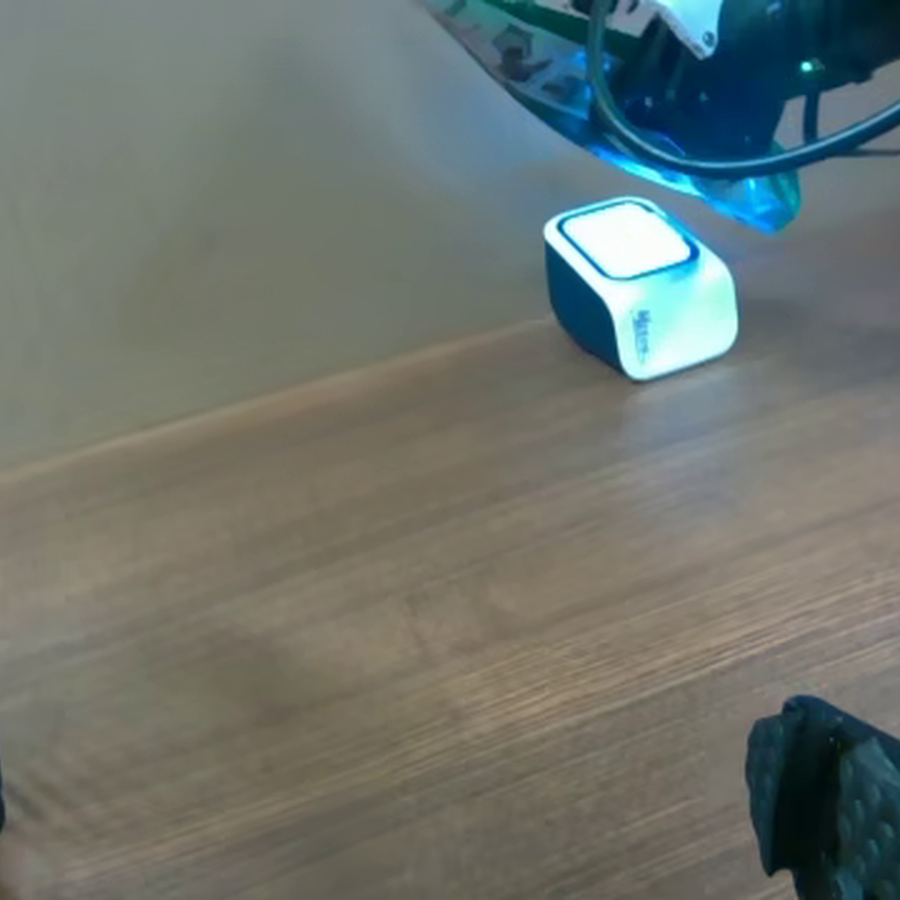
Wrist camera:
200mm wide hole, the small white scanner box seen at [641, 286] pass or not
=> yes
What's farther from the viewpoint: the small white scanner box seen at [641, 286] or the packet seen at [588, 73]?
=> the small white scanner box
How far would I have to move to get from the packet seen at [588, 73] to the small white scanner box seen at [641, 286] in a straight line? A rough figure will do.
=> 16cm
